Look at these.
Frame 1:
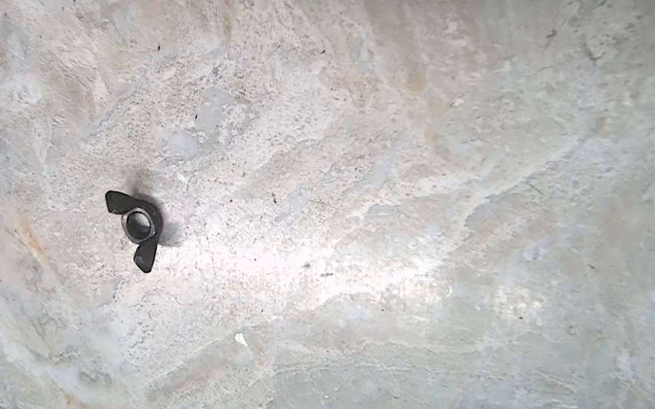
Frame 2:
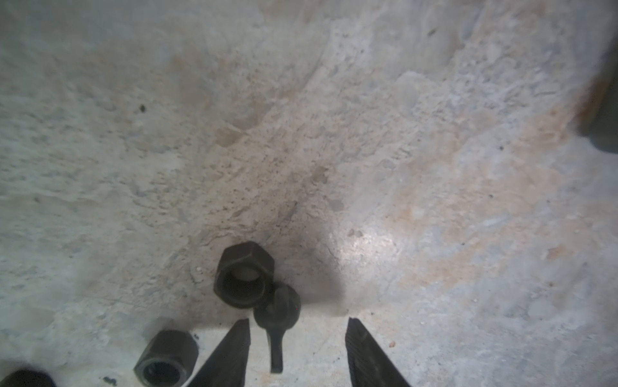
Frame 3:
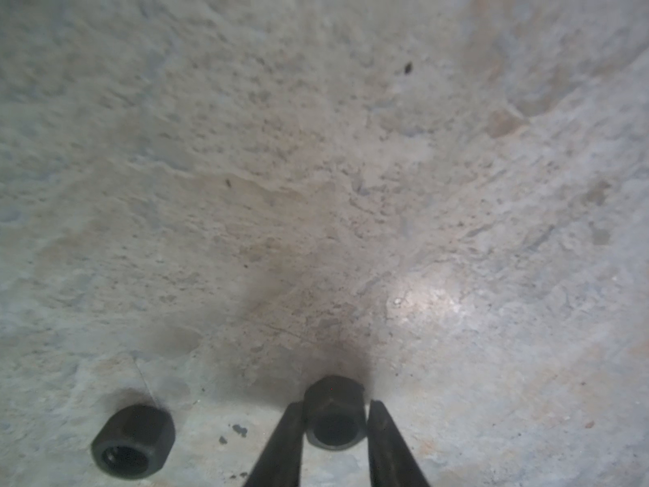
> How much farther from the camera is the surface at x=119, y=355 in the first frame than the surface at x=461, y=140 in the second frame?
191mm
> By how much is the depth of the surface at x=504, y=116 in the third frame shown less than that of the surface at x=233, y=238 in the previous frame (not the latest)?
20mm
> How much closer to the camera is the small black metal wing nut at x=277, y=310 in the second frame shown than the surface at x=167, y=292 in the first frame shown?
168mm
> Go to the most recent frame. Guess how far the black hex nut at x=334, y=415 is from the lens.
86mm
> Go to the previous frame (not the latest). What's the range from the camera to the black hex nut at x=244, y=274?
88mm
